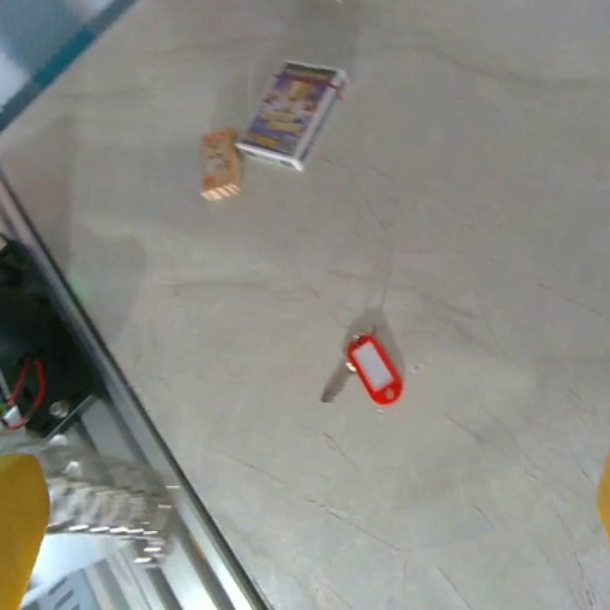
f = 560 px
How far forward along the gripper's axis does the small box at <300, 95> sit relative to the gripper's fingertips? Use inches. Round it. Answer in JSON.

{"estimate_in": 16}

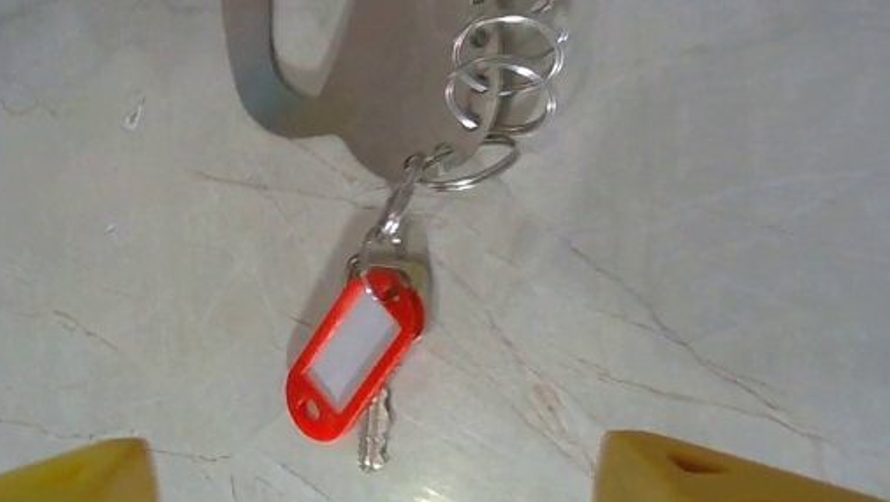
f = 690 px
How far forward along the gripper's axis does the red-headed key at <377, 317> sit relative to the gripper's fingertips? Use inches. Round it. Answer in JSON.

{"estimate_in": 3}

